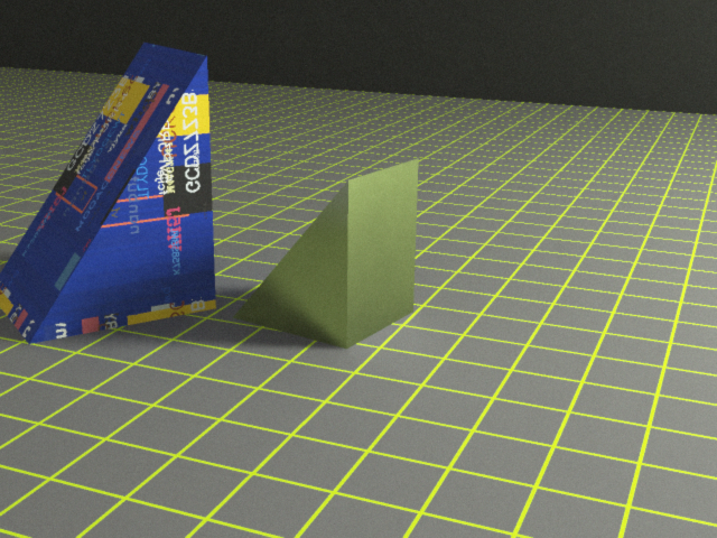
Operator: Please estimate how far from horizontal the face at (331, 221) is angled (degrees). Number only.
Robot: 90
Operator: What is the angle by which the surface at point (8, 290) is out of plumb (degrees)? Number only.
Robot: 36
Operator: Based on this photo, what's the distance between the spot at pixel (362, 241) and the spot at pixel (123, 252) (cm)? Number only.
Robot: 8.1
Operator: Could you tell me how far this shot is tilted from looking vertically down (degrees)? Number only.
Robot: 72
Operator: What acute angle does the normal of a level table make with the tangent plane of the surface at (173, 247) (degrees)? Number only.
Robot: 0
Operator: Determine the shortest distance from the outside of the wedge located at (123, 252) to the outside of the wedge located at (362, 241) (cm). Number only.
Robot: 1.1
